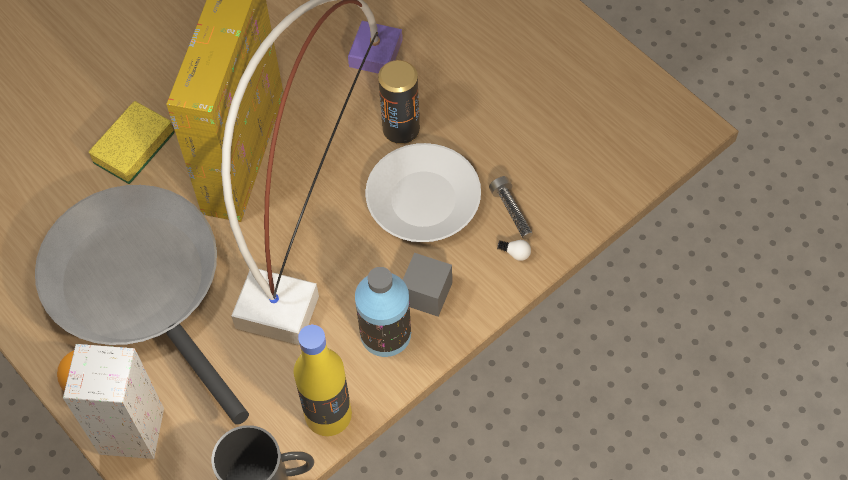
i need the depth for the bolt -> 1.86 meters
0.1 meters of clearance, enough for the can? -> Yep
